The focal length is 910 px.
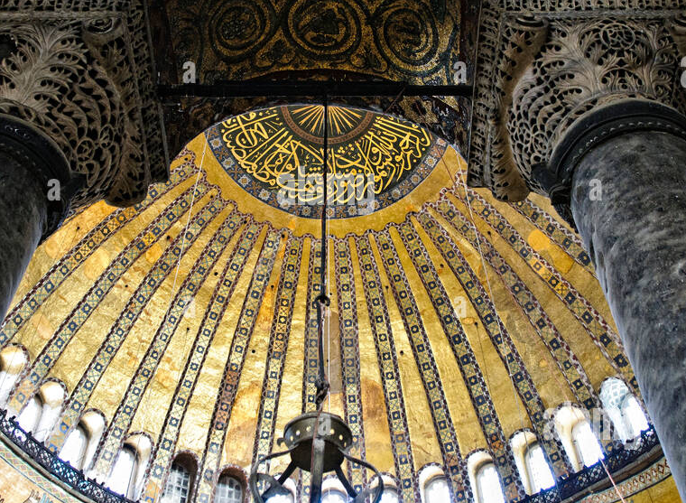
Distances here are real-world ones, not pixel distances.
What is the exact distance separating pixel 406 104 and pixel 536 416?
6413 millimetres

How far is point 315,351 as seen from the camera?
43.2 ft

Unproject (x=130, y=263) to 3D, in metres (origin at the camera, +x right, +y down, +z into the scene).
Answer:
(-2.89, 0.16, 12.28)

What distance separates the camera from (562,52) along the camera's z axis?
17.1ft

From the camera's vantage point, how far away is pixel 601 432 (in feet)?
36.5

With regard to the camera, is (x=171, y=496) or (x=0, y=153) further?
(x=171, y=496)

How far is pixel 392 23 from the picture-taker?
6371 mm

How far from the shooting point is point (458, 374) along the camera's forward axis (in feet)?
41.1

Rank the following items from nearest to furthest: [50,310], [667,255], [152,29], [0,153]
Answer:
[667,255]
[0,153]
[152,29]
[50,310]

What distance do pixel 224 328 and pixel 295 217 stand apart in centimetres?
193

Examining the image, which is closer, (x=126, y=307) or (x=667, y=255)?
(x=667, y=255)

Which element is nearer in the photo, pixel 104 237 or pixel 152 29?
pixel 152 29

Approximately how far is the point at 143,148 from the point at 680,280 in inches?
138

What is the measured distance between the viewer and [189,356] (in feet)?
41.2

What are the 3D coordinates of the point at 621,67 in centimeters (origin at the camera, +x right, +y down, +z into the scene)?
(153, -101, 500)

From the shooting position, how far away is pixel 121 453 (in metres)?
11.8

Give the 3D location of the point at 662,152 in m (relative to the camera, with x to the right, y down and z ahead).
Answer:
(1.53, -0.48, 4.38)

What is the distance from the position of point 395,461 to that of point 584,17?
327 inches

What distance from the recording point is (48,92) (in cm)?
499

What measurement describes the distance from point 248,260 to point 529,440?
4.56 meters

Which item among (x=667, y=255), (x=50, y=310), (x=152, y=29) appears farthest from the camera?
(x=50, y=310)

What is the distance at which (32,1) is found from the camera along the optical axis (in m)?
5.34

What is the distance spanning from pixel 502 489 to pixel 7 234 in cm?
892
